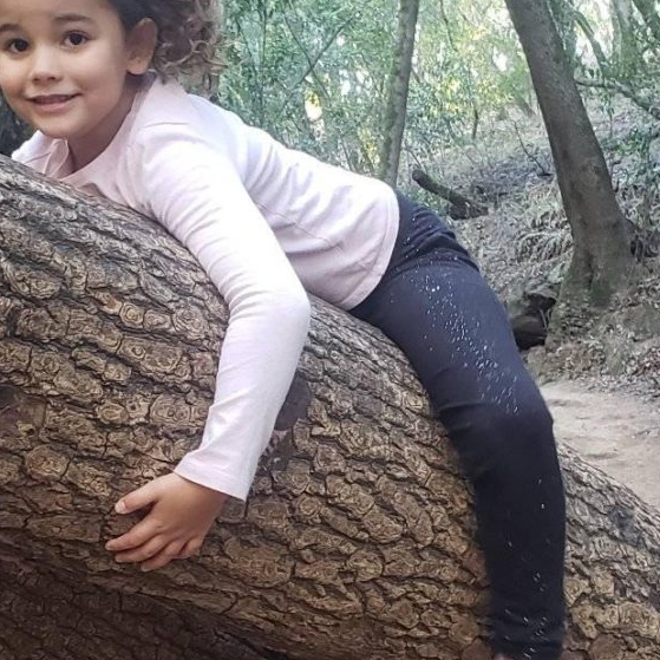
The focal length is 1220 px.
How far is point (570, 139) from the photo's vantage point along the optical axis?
410 inches

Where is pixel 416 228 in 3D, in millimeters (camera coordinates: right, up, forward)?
(145, 172, 2083)

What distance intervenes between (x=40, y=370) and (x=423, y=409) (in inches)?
24.2

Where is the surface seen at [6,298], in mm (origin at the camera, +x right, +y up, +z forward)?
(-368, 36, 1369)

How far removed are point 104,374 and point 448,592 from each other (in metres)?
0.64

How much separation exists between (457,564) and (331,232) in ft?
1.89

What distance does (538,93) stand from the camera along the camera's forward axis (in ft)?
34.5

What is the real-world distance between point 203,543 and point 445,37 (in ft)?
58.7

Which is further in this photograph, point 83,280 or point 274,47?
point 274,47

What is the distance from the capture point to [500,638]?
71.8 inches

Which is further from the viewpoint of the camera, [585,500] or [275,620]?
[585,500]

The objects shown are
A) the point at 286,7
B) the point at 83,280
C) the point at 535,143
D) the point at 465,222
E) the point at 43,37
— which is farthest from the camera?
the point at 535,143

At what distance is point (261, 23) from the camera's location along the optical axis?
33.3 feet

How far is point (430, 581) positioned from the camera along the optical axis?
1.76 m

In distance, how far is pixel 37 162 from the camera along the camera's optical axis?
208 cm

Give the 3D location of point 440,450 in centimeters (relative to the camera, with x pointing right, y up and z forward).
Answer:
(16, -17, 177)

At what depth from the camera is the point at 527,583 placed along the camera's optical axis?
5.88 feet

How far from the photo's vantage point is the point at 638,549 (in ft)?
6.63

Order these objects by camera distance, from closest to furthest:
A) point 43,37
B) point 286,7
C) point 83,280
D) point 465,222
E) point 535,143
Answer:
point 83,280 → point 43,37 → point 286,7 → point 465,222 → point 535,143

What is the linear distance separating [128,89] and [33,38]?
0.56 feet

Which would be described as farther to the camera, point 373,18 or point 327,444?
point 373,18

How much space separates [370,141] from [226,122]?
1511 centimetres

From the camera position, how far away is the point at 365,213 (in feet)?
6.67
